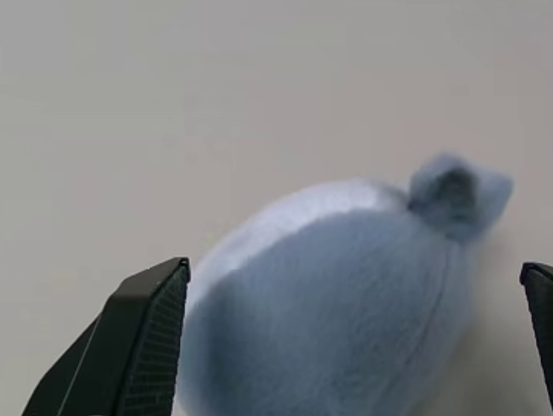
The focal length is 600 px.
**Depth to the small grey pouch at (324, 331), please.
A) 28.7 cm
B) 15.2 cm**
B

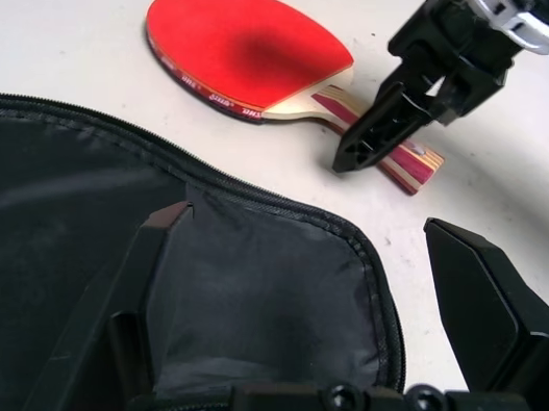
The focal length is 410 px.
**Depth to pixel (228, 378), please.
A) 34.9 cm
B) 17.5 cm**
B

